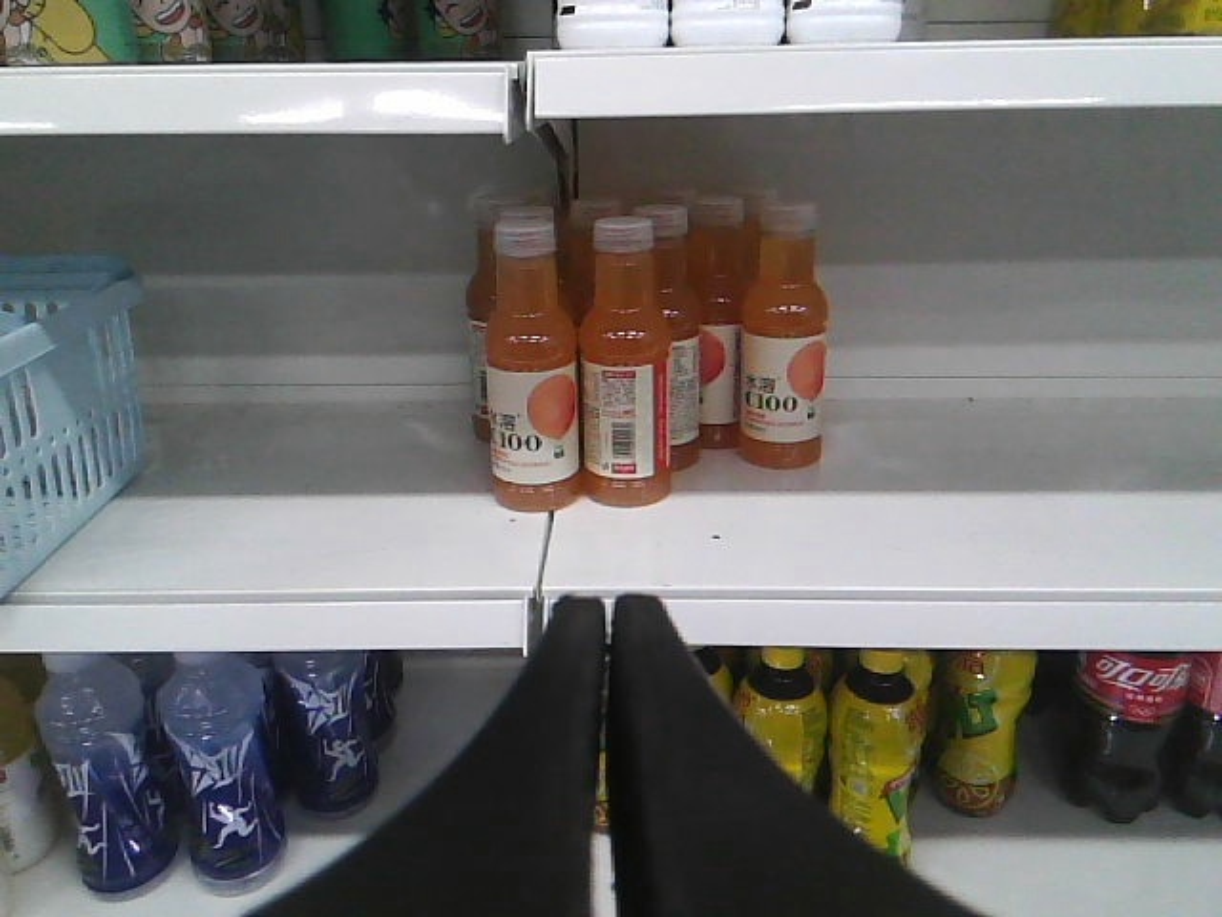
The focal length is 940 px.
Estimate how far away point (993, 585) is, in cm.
56.3
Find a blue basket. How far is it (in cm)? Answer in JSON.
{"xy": [69, 402], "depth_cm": 61.7}
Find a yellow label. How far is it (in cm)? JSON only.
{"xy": [875, 736], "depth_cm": 66.5}
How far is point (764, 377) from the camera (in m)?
0.705
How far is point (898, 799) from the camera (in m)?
0.683
